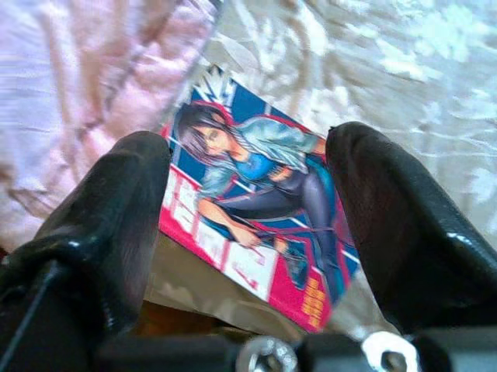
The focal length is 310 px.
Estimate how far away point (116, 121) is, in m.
0.272
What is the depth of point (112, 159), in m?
0.069
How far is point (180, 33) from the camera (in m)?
0.282
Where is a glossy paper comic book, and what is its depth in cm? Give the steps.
Position in the image: (252, 204)
Opposite edges: (216, 268), (309, 131)
Apparent size = sqrt((309 - 216)^2 + (268 - 131)^2) = 166 px
Actual size ≈ 14.8 cm
Depth = focal length * actual size / apparent size = 310 * 14.8 / 166 = 27.6 cm
